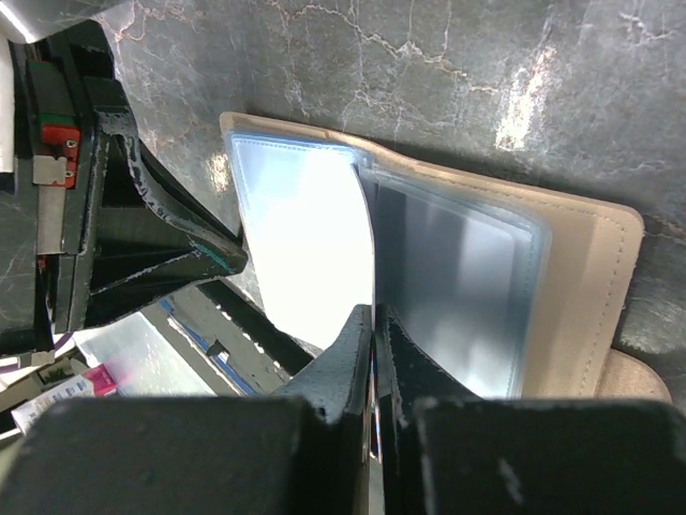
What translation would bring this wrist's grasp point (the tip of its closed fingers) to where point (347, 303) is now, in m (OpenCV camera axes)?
(-0.009, 0.000, 0.035)

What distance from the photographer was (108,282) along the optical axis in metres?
0.182

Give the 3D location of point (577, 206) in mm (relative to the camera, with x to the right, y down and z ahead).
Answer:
(55, -12, 104)

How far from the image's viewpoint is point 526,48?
0.100m

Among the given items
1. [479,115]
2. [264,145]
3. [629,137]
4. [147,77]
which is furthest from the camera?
[147,77]

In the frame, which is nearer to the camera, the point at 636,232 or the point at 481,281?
the point at 636,232

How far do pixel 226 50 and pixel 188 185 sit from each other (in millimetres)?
95

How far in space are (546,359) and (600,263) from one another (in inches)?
1.43

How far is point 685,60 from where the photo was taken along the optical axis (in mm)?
80

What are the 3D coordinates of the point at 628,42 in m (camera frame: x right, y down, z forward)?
(0.055, -0.042, 0.085)

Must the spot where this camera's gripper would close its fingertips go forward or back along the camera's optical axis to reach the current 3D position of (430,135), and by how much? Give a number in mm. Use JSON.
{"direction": "back", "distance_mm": 21}

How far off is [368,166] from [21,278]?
0.355 ft

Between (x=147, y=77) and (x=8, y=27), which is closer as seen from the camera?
(x=8, y=27)

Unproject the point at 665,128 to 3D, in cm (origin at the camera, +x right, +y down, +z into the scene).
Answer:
(6.4, -2.6, 8.7)

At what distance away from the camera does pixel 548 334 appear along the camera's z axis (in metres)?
0.123

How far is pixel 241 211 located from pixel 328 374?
0.123m

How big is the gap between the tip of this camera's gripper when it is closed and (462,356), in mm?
33

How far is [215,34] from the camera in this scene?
181mm

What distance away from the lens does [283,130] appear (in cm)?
17.4

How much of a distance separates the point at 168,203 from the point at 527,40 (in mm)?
131

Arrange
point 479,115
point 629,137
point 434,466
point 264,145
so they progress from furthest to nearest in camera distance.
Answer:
point 264,145, point 479,115, point 629,137, point 434,466

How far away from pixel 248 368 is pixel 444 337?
0.195 metres

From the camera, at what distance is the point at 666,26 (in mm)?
80

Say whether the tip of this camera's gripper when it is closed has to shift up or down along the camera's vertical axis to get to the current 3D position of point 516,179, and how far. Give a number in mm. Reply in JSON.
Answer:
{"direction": "up", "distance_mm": 38}

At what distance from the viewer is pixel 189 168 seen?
24.8 centimetres

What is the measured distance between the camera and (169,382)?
19.21 inches

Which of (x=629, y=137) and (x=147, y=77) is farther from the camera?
(x=147, y=77)
